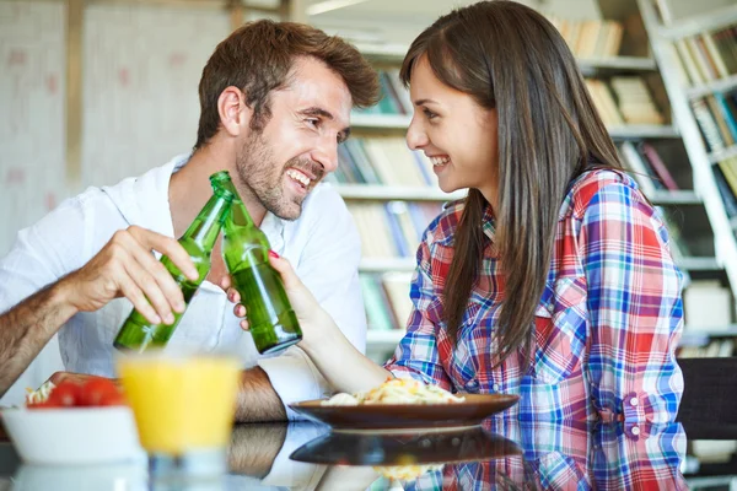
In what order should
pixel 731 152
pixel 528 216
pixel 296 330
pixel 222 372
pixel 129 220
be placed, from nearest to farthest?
pixel 222 372 < pixel 296 330 < pixel 528 216 < pixel 129 220 < pixel 731 152

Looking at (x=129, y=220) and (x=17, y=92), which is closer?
(x=129, y=220)

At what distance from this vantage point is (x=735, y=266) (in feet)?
12.6

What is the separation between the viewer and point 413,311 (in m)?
1.79

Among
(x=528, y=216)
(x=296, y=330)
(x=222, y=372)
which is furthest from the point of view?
(x=528, y=216)

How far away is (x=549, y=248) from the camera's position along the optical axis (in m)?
1.51

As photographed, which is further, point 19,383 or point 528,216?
point 19,383

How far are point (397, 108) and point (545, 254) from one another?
2444mm

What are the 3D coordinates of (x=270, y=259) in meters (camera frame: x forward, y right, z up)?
(1.19, -0.12, -0.02)

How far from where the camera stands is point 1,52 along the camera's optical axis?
13.1 ft

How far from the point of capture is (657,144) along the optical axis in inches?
159

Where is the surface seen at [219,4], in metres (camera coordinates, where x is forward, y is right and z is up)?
(4.22, -0.66, 1.07)

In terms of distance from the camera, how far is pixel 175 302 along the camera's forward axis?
104 cm

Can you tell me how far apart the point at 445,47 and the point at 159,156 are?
2.72 m

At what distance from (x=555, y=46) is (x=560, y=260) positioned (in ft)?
1.18

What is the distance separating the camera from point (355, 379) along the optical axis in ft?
4.88

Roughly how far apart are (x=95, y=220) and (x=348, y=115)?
59 cm

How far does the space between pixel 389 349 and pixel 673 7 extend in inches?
79.0

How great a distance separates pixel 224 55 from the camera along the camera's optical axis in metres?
2.13

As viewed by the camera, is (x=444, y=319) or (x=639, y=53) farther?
(x=639, y=53)

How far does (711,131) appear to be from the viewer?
393 cm

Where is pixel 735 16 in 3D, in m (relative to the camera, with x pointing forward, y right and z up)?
(3.89, 1.49, 0.93)

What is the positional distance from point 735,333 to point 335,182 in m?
1.73
